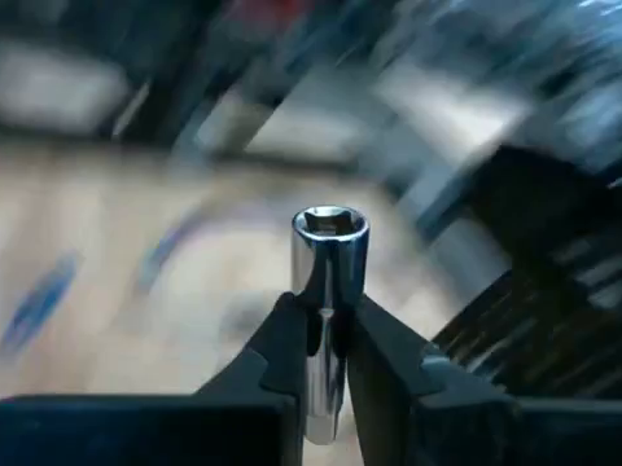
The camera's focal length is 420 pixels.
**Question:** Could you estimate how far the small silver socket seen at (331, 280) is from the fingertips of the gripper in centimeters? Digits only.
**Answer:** 2.4

